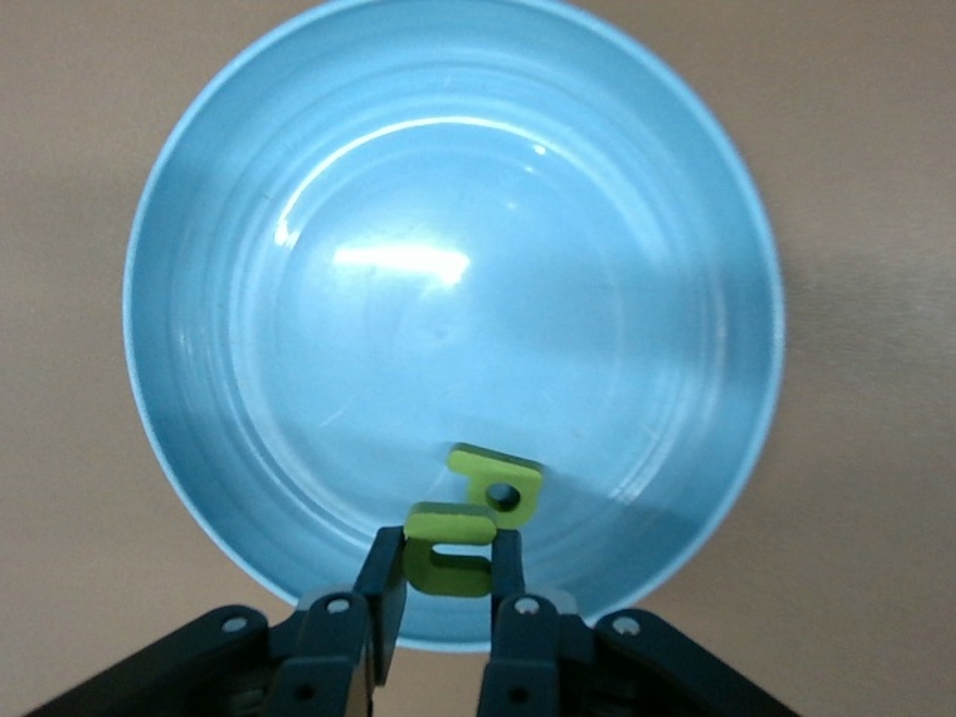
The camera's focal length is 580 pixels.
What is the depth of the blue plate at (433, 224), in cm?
17.3
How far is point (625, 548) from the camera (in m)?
0.184
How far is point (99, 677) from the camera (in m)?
0.095
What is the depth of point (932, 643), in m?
0.192
